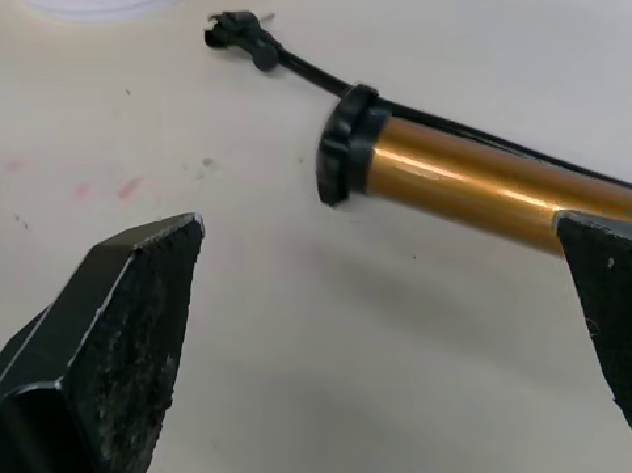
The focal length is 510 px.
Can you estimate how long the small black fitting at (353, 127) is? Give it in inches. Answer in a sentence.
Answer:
Physically, the small black fitting at (353, 127) is about 1.9 in in length.
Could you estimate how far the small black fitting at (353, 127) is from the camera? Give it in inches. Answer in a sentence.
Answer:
The camera is separated from the small black fitting at (353, 127) by 7.3 in.
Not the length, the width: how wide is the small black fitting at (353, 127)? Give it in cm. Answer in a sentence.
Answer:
The real width of the small black fitting at (353, 127) is roughly 1.9 cm.
